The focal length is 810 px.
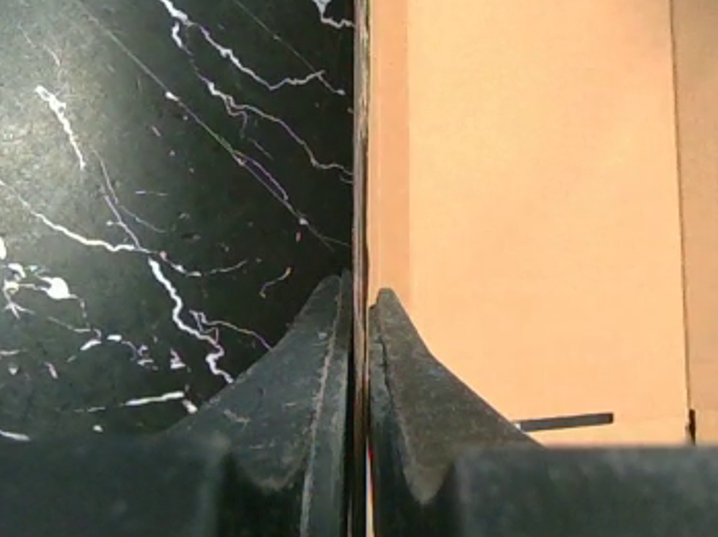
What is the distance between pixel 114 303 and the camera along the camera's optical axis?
0.25 metres

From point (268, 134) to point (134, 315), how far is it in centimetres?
7.3

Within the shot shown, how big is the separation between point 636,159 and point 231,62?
0.17 meters

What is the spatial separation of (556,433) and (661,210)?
102mm

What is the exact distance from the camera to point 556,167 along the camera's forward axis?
0.31 metres

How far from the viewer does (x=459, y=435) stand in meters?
0.08

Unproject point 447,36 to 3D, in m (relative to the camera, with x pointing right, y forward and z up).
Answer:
(0.032, 0.290, 0.085)

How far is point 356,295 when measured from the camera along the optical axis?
0.433ft

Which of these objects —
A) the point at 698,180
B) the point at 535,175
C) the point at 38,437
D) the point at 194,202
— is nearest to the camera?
the point at 38,437

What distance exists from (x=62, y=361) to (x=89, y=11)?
107 millimetres

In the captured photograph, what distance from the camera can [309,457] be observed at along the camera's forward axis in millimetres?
74

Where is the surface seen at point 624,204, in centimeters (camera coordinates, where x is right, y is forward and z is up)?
(10.6, 32.0, 2.6)

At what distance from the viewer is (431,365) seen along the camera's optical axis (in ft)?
0.34

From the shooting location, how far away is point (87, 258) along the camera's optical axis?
0.800 ft

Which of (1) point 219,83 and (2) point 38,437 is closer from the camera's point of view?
(2) point 38,437

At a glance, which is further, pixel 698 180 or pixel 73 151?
pixel 698 180

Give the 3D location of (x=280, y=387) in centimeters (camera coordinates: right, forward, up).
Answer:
(-0.9, 9.6, -1.4)

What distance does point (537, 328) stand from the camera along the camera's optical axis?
29.6 centimetres

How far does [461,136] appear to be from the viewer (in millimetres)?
290

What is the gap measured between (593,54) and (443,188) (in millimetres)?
92

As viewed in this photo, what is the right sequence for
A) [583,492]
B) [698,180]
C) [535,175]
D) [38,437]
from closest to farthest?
1. [583,492]
2. [38,437]
3. [535,175]
4. [698,180]

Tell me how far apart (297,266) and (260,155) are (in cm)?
3.9

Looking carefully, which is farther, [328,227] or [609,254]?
[609,254]
